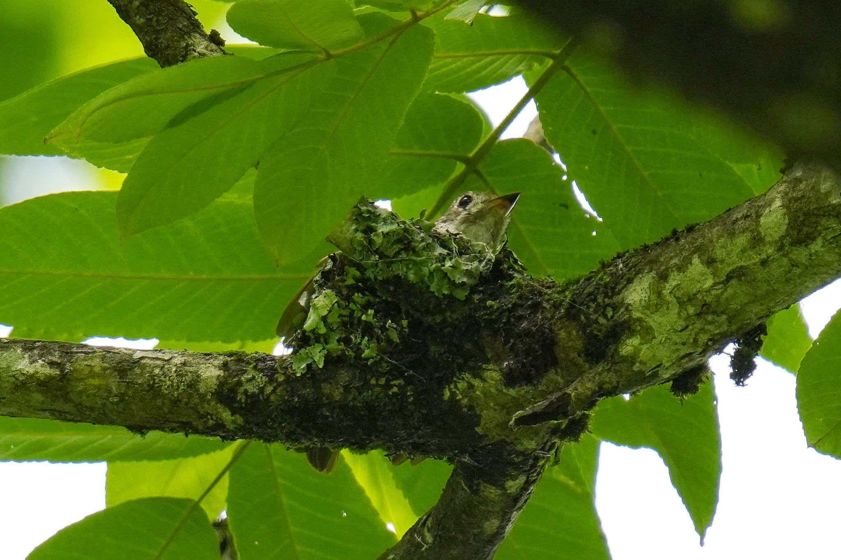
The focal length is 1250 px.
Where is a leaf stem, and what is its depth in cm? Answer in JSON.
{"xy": [501, 127], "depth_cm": 41.5}
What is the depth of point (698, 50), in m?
0.18
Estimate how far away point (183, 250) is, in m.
0.39
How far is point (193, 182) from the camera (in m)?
0.32
